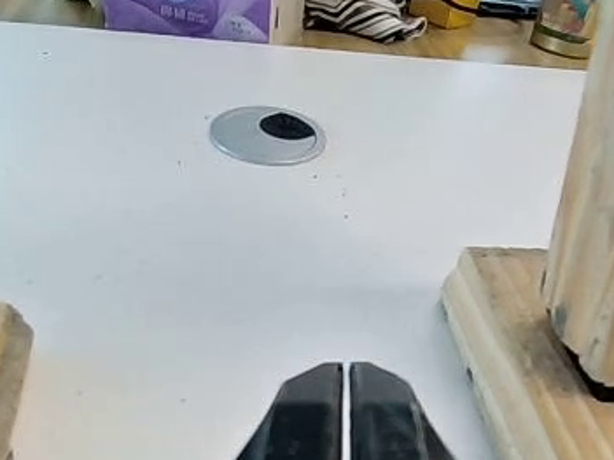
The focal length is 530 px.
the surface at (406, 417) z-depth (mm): 71
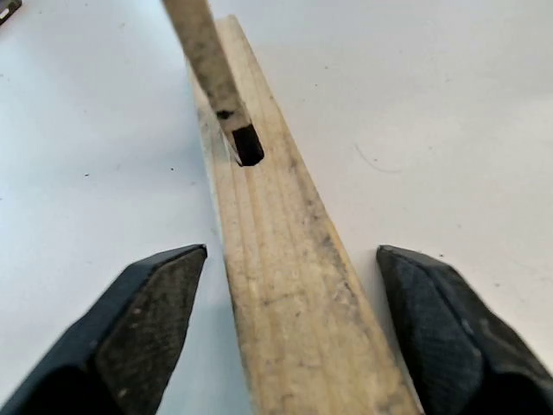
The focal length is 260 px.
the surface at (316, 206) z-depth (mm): 87
